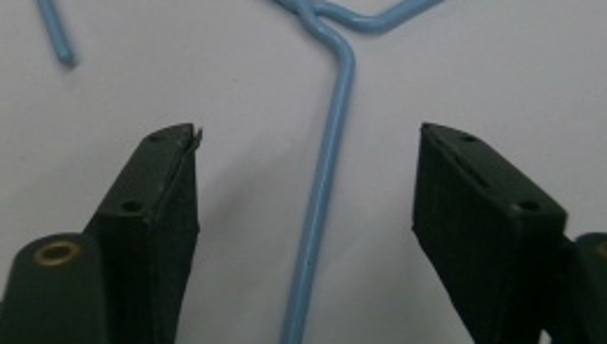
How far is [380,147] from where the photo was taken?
130mm

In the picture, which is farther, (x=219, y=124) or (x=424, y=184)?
(x=219, y=124)

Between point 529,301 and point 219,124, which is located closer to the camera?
point 529,301

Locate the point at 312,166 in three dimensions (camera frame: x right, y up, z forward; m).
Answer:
(0.002, 0.002, 0.127)

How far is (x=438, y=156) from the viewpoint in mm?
89

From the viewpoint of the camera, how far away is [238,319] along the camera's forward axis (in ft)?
0.373

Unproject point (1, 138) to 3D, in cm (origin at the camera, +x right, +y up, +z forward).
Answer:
(-7.7, 0.8, 12.0)

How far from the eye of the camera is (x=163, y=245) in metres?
0.070

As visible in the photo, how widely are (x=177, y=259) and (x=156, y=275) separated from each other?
0.52 inches

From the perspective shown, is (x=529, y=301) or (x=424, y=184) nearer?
(x=529, y=301)

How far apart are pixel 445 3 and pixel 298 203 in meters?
0.074

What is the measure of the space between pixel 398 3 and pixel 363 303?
84 millimetres

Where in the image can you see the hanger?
[340, 89]

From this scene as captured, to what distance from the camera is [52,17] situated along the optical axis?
0.131 m

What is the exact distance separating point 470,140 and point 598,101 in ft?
0.233

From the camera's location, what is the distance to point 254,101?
13.1 centimetres

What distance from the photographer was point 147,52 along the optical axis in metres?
0.132

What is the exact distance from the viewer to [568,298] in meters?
0.070
